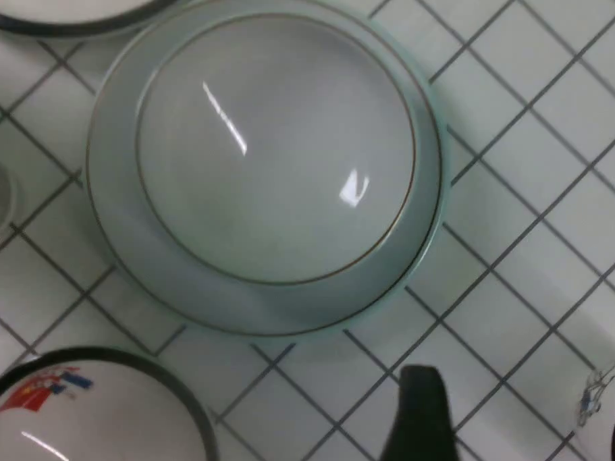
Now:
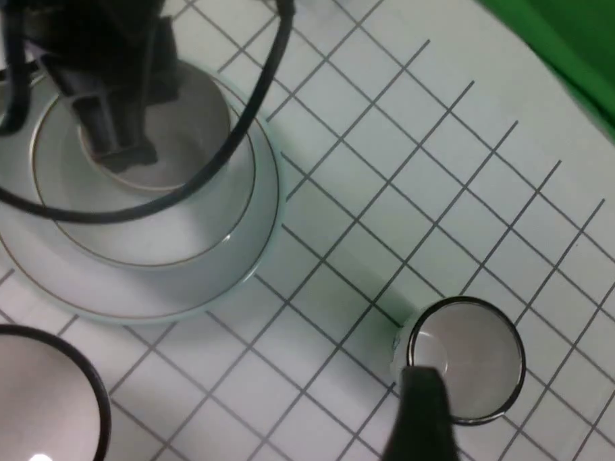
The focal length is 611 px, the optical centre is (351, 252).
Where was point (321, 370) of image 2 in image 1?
[478, 408]
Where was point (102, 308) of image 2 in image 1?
[218, 319]
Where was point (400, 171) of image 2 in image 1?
[608, 152]
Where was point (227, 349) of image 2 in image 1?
[363, 374]
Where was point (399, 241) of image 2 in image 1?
[598, 248]
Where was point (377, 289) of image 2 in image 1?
[560, 310]
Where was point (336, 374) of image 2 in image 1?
[497, 417]
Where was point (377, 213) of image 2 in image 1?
[571, 209]
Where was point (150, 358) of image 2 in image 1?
[269, 378]
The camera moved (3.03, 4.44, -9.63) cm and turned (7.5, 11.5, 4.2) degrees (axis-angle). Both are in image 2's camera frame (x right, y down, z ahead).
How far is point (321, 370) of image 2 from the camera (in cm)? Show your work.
In image 1: (478, 408)
Lens distortion: small
With the camera's turn undone = (478, 408) rotated by (-7.5, -11.5, -4.2) degrees = (370, 486)
Disparity in y = 486 − 370 = 116 px
Pixels from centre = 486 − 252 = 234 px
Depth = (focal length × move down − pixels from centre × move ahead) ÷ disparity = (611 × 4.44 − 234 × (-9.63)) ÷ 116 = (2712.84 − (-2253.42)) ÷ 116 = 4966.26 ÷ 116 = 42.8 cm
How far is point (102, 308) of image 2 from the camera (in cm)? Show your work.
In image 1: (218, 319)
Lens distortion: small
With the camera's turn undone = (218, 319) rotated by (-7.5, -11.5, -4.2) degrees = (85, 425)
Disparity in y = 425 − 308 = 117 px
Pixels from centre = 425 − 252 = 173 px
Depth = (focal length × move down − pixels from centre × move ahead) ÷ disparity = (611 × 4.44 − 173 × (-9.63)) ÷ 117 = (2712.84 − (-1665.99)) ÷ 117 = 4378.83 ÷ 117 = 37.4 cm
